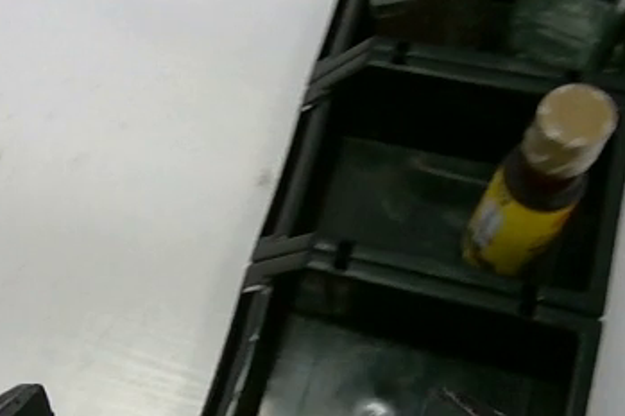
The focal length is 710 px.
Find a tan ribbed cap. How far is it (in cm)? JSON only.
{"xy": [573, 124], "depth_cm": 27.1}
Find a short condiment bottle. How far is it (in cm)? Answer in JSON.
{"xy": [538, 183], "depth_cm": 30.0}
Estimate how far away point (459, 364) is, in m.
0.390
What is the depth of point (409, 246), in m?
0.421
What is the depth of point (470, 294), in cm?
33.0
